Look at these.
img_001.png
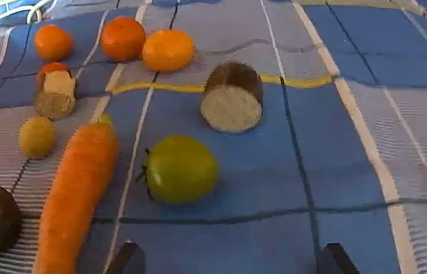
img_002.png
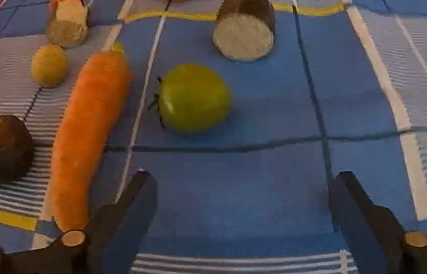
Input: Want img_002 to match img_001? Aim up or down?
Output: Up.
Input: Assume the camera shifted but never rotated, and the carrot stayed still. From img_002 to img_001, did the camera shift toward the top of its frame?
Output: Yes.
